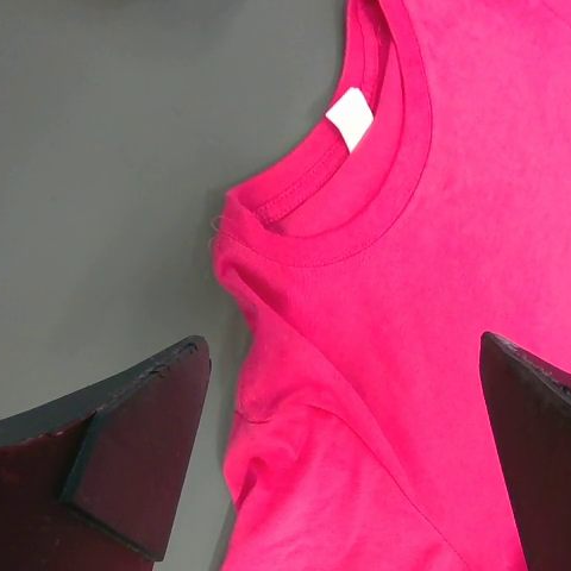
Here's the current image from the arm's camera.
gripper to the red cloth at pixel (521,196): go left or go right? Answer: right
Given the gripper's current pointing direction, how far ahead of the fingertips is the red cloth, in millimeters? Number only. Answer: 168
